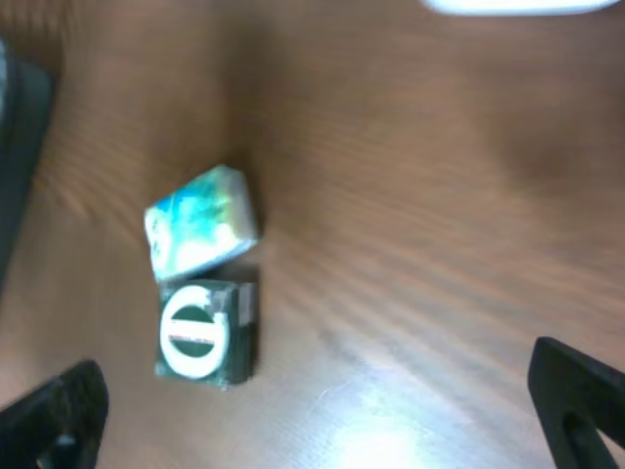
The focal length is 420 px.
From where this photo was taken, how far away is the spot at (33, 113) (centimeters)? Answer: 40.2
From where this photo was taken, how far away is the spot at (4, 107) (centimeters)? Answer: 37.9
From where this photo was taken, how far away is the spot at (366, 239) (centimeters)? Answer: 24.1
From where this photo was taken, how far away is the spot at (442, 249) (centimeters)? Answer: 22.0
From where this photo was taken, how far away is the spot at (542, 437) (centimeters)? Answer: 8.5
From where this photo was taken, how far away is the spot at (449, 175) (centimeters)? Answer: 22.1
